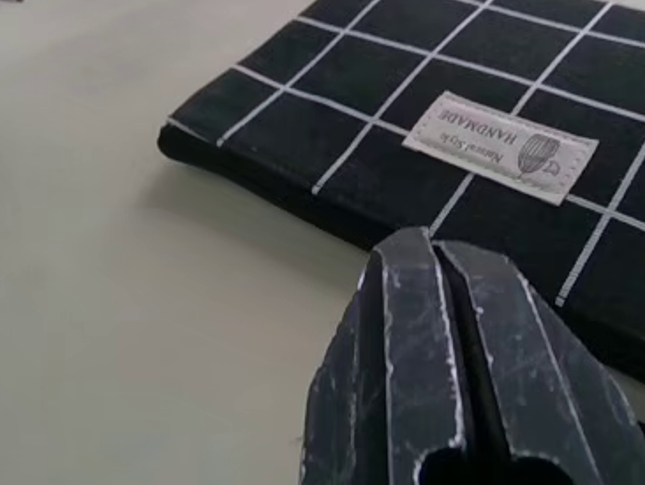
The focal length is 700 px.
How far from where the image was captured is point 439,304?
72mm

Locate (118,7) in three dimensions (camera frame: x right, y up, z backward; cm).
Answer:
(-8.6, 10.0, -29.3)

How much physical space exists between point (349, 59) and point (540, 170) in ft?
0.27

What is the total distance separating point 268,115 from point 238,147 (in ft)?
0.05

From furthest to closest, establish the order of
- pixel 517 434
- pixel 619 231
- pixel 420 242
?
pixel 619 231 > pixel 420 242 > pixel 517 434

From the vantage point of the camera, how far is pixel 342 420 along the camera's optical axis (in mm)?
63

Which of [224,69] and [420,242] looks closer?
[420,242]

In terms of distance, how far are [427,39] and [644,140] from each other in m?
0.08

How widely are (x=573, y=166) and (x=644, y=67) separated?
0.05m

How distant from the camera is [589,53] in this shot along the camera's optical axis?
214 mm

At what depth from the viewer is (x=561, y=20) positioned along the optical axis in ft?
0.74

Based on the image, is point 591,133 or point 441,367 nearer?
point 441,367

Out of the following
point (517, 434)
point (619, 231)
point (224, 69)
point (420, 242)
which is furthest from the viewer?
point (224, 69)

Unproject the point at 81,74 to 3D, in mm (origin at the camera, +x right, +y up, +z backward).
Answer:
(-92, 65, -270)

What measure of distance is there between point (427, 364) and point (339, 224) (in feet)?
0.46

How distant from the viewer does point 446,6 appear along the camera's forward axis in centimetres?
24.3

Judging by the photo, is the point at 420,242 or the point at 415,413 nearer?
the point at 415,413

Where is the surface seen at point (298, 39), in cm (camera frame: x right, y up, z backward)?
(-0.8, 7.4, -25.0)

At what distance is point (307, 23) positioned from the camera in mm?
255

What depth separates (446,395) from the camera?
0.06 metres

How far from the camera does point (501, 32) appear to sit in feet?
0.75

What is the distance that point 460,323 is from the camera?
0.07 metres
